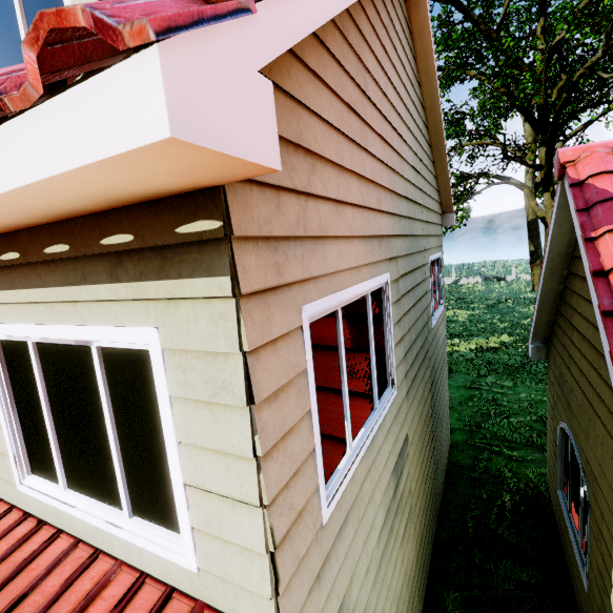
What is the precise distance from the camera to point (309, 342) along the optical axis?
6.51ft

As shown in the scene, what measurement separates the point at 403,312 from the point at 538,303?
11.2 feet

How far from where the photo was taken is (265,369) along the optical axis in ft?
5.27

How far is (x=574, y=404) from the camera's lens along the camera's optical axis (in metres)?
4.76

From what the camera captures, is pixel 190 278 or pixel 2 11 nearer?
pixel 190 278

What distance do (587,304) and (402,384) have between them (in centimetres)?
255

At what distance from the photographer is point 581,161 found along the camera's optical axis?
11.7 feet

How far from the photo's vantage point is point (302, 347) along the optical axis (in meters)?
1.92

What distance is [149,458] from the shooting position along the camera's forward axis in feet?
6.69

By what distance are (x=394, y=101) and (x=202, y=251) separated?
364 cm

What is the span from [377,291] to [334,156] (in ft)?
5.05

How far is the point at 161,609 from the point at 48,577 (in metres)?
0.93

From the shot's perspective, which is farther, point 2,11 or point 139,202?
point 2,11

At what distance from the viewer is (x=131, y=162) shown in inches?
38.2

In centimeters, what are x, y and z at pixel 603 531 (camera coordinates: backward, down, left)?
(-368, 249, -329)

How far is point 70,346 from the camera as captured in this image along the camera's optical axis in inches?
87.0

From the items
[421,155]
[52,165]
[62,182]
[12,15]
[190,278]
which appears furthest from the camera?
[421,155]

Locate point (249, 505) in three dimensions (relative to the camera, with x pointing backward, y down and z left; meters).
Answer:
(-1.65, 0.95, 0.27)

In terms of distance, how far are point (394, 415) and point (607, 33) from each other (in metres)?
14.0

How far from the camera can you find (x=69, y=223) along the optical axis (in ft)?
6.19

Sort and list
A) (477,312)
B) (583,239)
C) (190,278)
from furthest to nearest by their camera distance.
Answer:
1. (477,312)
2. (583,239)
3. (190,278)

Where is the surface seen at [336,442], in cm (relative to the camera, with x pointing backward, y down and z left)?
(-248, 99, -23)

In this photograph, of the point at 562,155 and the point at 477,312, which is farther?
the point at 477,312
